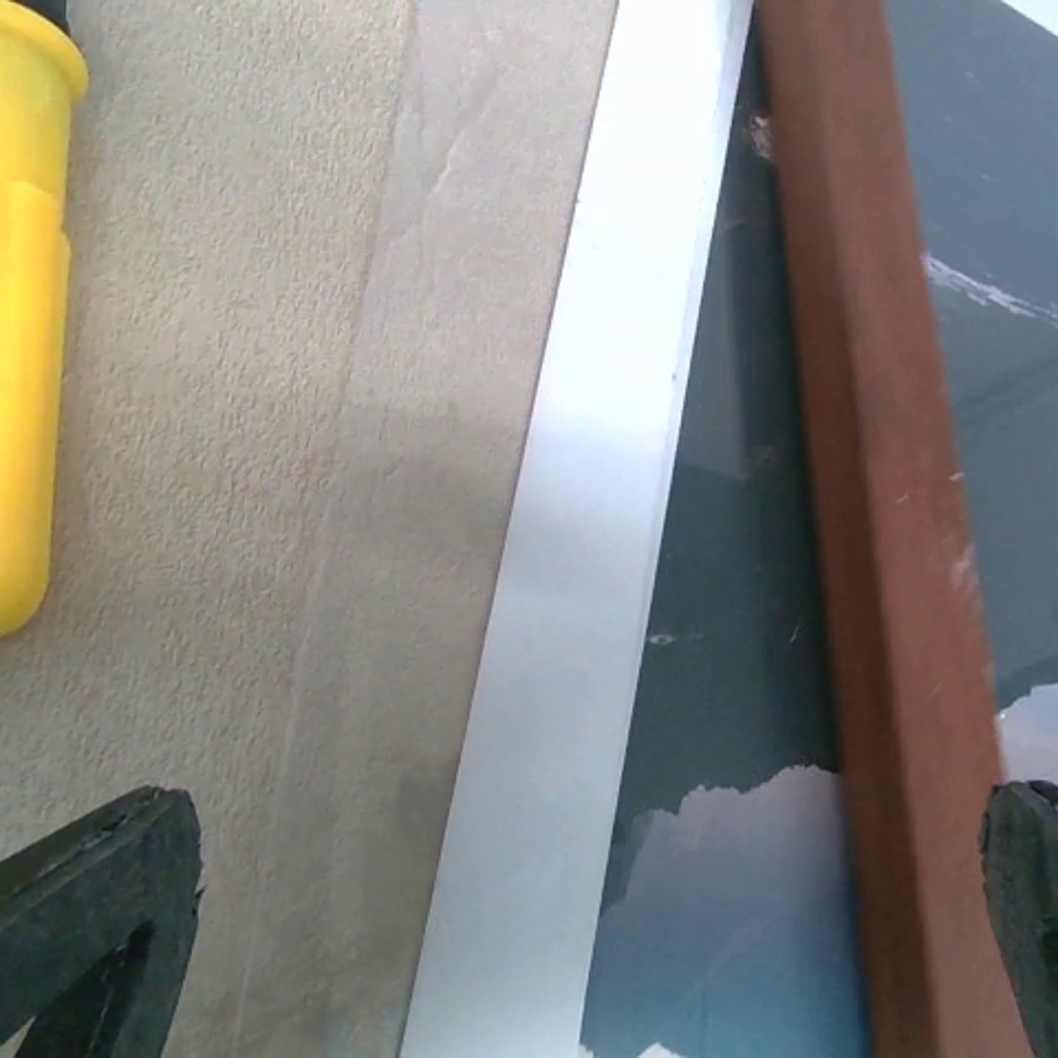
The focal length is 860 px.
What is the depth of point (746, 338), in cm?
16.7
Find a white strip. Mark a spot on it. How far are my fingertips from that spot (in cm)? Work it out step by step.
Where the fingertips would meet: at (590, 836), depth ≈ 9.5 cm
White strip: at (510, 942), depth ≈ 12.1 cm
Ahead = object depth - fingertip depth = 12.1 - 9.5 = 2.6 cm
Right of the fingertips ≈ -1.1 cm
Down from the fingertips ≈ 2.4 cm
Total distance = √(ahead² + right² + down²) = √(2.6² + (-1.1)² + 2.4²) = 3.7 cm
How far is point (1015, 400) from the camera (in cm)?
19.4
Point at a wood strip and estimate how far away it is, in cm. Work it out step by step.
Pixel: (911, 660)
Edges: (821, 535), (963, 520)
Apparent size = √((963 - 821)² + (535 - 520)²) = 143 px
Real size ≈ 2.6 cm
Distance from the camera = focal length × real size / apparent size = 860 × 2.6 / 143 = 15.6 cm
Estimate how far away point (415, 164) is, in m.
0.15
